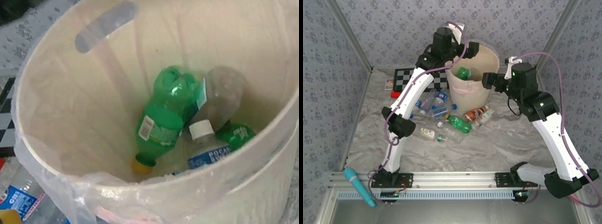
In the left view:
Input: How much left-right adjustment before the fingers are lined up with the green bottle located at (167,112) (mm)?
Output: 18 millimeters left
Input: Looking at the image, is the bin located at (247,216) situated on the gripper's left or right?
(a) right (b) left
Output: a
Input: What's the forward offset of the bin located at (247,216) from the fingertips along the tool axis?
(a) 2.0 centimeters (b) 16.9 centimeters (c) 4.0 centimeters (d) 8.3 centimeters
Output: b
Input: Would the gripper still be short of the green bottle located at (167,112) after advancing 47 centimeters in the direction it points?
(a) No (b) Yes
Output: a
